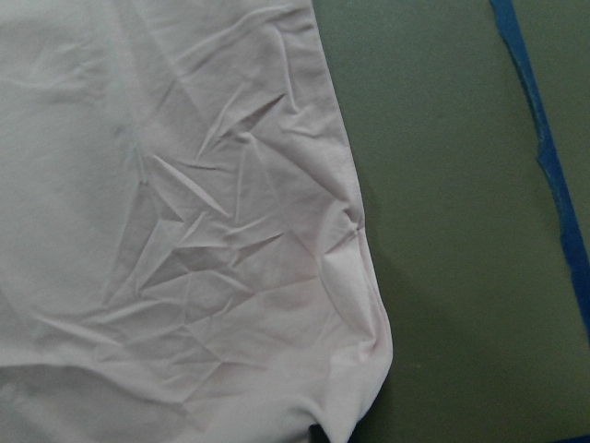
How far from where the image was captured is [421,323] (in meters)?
0.217

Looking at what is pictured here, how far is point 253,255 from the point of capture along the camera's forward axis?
8.99 inches

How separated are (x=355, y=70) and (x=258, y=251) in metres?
0.107

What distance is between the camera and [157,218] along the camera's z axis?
23.6cm

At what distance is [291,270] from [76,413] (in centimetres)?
15.1

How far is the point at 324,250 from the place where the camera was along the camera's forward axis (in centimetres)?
22.3

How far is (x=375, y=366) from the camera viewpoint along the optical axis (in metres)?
0.216

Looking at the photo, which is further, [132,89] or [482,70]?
[132,89]

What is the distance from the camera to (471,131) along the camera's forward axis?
21.2 centimetres

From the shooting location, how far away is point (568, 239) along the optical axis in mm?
207

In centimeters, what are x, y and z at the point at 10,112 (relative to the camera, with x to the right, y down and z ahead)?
(-16.7, -6.3, 24.8)

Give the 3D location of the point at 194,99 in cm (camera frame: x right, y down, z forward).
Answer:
(-5.6, -6.6, 23.3)

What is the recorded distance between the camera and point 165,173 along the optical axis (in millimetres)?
235

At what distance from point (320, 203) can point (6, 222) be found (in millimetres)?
184

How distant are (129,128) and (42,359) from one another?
142 mm

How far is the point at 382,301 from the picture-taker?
219mm

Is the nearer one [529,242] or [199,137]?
[529,242]

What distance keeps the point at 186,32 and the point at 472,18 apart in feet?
0.490

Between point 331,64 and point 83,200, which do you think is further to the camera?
point 83,200

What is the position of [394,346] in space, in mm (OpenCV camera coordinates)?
(50, 65, 219)

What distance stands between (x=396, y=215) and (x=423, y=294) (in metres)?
0.042
